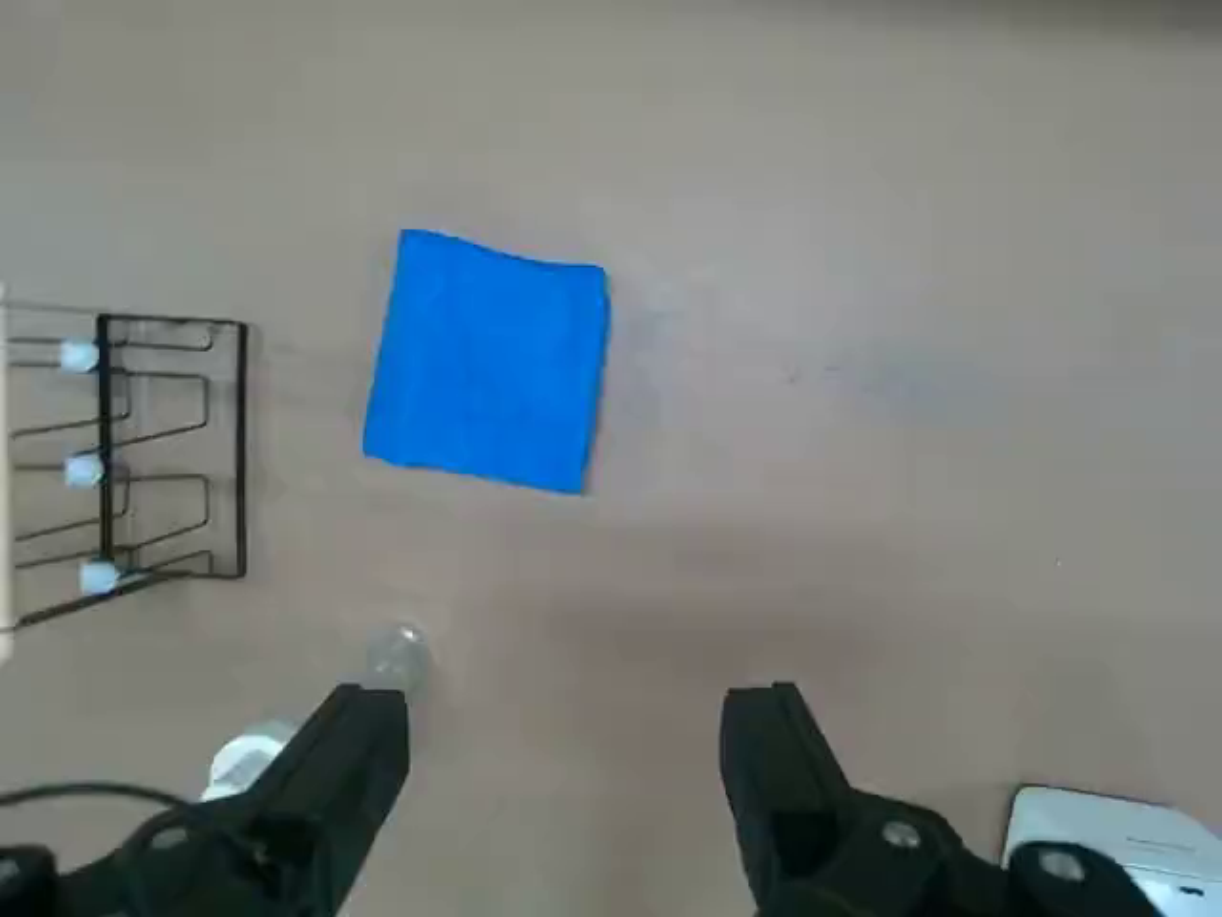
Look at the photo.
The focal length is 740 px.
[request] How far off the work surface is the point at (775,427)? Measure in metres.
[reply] 0.00m.
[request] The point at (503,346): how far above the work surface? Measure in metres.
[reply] 0.04m.
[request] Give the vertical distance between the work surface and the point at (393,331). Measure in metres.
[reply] 0.04m.
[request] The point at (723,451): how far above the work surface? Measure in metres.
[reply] 0.00m.
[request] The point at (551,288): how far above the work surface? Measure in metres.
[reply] 0.03m.
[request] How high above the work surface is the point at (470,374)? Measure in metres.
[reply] 0.04m.
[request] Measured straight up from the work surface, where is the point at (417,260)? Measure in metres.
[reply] 0.04m.
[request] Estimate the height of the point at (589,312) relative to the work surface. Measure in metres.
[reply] 0.03m.
